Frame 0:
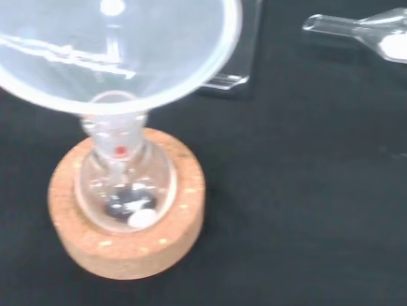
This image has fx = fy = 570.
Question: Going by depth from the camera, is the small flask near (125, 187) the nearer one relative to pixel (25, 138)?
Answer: Yes.

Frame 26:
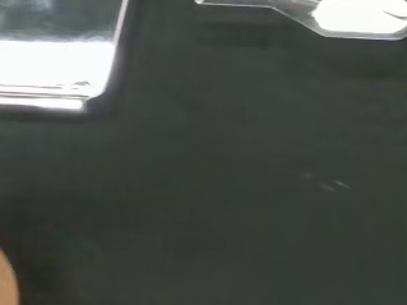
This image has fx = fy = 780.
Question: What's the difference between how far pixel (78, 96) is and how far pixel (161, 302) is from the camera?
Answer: 0.05 meters.

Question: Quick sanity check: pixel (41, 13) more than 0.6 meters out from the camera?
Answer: No.

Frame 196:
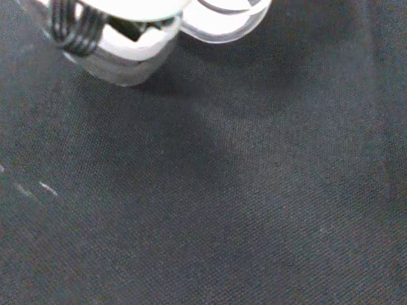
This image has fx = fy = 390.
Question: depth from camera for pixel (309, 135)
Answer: 0.12 meters.

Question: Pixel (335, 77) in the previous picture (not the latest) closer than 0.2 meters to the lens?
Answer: No.

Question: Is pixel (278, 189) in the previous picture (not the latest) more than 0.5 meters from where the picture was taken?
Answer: No.

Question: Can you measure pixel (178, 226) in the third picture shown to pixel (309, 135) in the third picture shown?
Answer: 0.05 meters.

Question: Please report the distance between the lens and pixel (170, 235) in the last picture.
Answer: 0.10 meters.

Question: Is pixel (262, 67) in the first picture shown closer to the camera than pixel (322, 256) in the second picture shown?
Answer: No.

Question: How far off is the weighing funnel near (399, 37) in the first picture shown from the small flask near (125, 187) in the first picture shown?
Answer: 0.22 meters.

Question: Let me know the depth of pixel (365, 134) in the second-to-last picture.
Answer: 0.32 meters.

